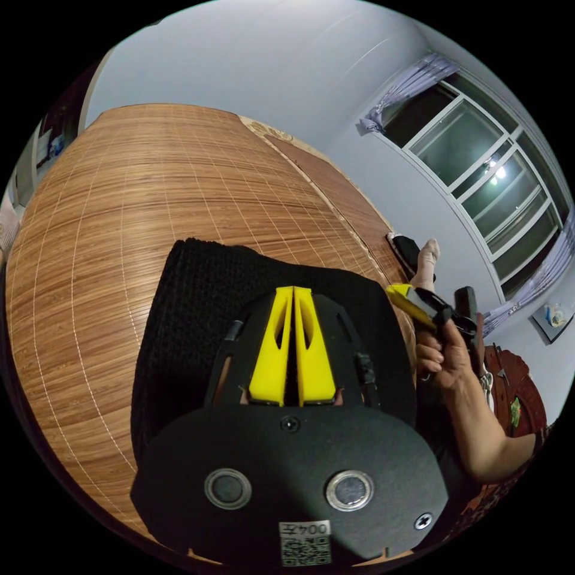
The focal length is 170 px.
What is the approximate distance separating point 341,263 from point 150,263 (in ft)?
1.258

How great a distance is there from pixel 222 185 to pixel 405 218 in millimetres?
2171

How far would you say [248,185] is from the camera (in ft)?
1.176

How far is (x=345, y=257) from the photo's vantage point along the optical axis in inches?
16.77

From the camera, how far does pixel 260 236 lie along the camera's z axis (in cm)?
29.6

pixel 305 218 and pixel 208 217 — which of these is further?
pixel 305 218

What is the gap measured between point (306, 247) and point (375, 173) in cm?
230.8

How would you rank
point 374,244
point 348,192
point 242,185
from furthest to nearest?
point 348,192, point 374,244, point 242,185

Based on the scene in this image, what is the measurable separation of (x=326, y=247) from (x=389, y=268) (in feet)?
1.223

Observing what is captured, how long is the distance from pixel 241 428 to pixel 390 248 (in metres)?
0.963

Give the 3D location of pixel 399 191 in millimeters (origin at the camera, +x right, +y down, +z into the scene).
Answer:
(1379, -1252, 1611)

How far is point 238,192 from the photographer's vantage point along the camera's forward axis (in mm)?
325

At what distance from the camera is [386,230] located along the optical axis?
93.7 cm

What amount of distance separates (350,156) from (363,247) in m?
2.346

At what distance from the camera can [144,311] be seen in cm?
14.4

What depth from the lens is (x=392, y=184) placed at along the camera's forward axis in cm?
164.0

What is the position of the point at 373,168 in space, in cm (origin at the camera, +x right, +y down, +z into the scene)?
(113.2, -166.1, 173.3)

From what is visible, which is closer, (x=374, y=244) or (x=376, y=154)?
(x=374, y=244)

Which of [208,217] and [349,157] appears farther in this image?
[349,157]

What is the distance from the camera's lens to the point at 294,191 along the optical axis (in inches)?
18.37

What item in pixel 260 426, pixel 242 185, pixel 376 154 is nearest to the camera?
pixel 260 426

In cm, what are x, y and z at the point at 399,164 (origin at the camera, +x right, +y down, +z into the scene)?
(140.7, -163.5, 150.0)

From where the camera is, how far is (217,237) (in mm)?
243
